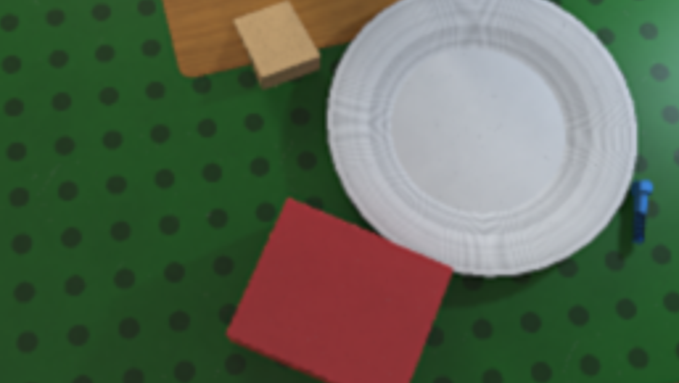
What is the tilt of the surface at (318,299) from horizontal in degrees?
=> 0°
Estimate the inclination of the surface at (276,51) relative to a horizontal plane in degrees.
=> 19°
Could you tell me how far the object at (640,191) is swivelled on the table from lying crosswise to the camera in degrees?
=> 81°
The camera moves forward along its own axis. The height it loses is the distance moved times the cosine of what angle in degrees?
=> 17°
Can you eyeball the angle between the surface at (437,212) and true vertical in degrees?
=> 75°
